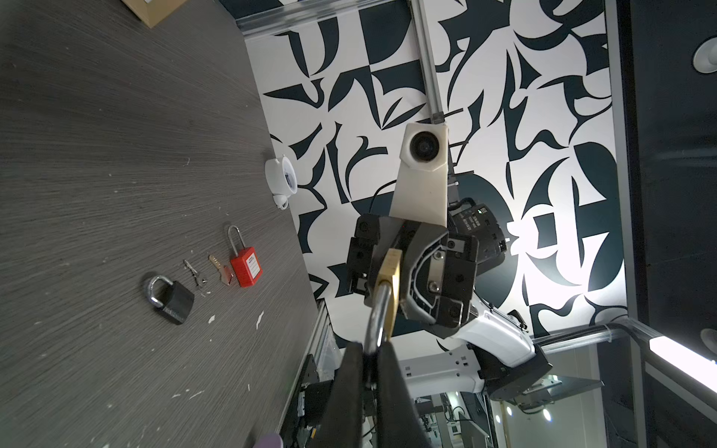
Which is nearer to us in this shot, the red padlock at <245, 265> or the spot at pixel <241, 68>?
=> The red padlock at <245, 265>
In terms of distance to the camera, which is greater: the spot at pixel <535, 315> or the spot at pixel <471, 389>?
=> The spot at pixel <535, 315>
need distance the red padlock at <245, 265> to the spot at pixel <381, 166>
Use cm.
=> Around 45.7 centimetres
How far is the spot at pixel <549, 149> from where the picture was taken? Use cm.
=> Around 70.5 centimetres
